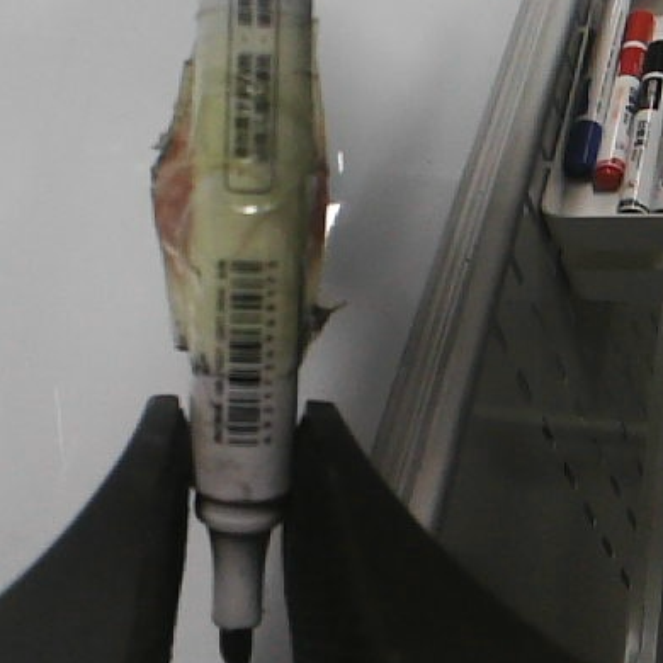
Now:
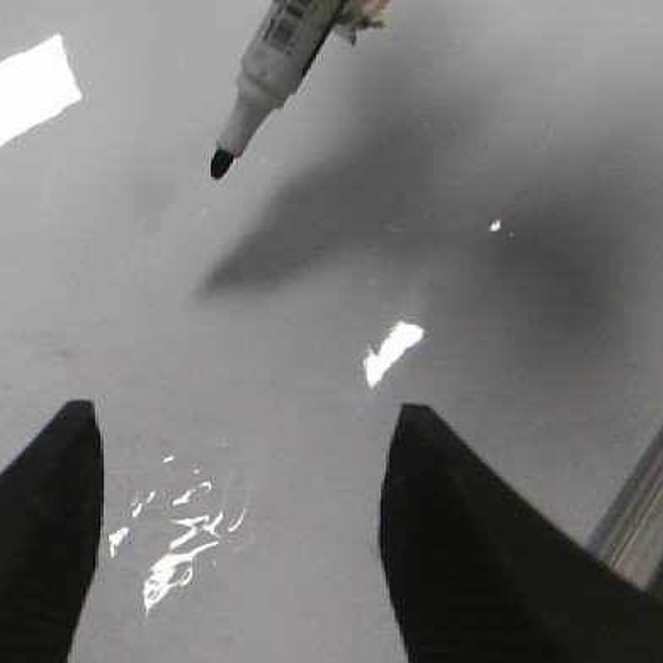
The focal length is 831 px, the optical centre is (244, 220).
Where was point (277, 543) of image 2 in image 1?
hidden
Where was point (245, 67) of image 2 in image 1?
moved
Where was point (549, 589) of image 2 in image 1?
on the gripper
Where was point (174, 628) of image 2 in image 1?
out of view
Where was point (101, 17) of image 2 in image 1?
out of view
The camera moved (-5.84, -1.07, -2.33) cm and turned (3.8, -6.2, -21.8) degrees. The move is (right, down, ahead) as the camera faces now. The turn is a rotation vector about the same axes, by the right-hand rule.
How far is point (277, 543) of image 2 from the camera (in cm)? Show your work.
In image 1: hidden, so can't triangulate
Depth ~ 19.9 cm
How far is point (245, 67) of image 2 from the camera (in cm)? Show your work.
In image 1: it moved, so can't triangulate
Depth ~ 18.6 cm
